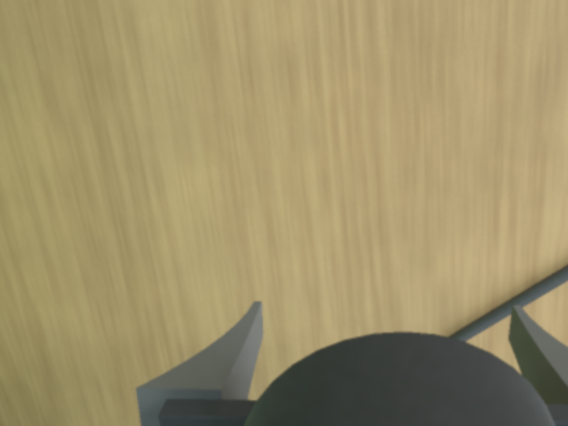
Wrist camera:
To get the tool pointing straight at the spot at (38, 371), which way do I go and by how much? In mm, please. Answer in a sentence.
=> Correction is 164 mm to the left and 71 mm down.
